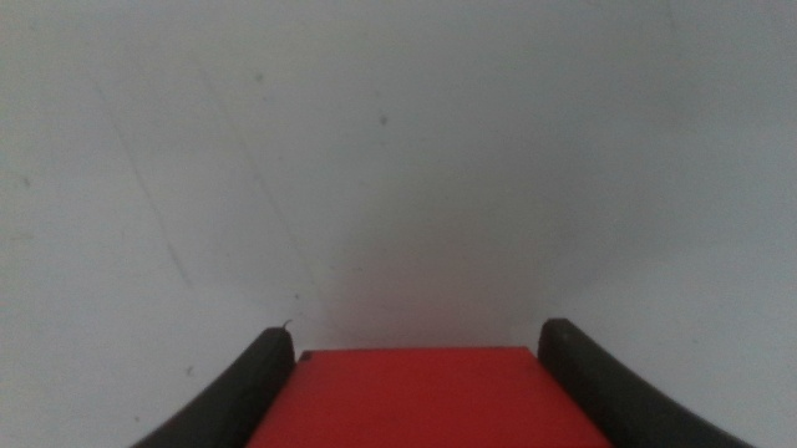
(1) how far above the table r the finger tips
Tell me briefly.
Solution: The fingertips are 2cm off the table.
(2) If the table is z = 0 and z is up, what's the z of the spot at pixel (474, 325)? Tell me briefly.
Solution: Relative to the table, the height of the spot at pixel (474, 325) is 0cm.
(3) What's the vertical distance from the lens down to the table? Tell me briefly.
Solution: The lens's height over the table is 14cm.
